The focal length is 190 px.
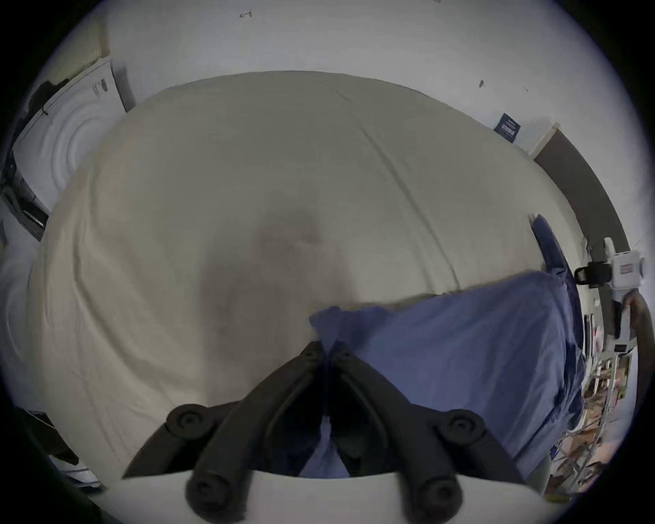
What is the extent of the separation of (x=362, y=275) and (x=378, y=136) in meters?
0.23

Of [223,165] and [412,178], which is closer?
[223,165]

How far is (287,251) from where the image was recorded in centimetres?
15.5

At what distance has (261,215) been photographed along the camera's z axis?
0.17 metres

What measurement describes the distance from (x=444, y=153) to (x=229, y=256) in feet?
1.22

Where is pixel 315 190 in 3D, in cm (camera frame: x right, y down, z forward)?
(-1.2, -7.3, 18.5)

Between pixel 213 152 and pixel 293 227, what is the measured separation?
17.0 cm

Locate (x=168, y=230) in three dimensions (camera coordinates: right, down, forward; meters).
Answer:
(-0.157, -0.032, 0.147)

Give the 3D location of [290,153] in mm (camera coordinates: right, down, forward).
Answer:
(-45, -132, 207)

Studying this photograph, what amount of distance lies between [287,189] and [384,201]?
10.0cm

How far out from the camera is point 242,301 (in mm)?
139

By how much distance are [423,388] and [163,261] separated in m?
0.27

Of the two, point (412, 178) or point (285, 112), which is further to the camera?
point (285, 112)

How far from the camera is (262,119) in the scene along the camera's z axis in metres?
0.24

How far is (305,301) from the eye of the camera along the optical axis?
0.476 ft

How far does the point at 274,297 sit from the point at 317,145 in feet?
0.65

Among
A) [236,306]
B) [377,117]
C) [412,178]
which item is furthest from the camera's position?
[377,117]

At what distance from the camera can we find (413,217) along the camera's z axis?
0.19 m

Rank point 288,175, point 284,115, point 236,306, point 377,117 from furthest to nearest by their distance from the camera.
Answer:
point 377,117 > point 284,115 > point 288,175 > point 236,306

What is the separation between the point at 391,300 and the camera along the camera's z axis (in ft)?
0.49

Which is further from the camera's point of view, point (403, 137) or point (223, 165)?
point (403, 137)

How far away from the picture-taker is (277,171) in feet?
0.63

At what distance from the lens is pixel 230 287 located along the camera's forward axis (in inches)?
5.55
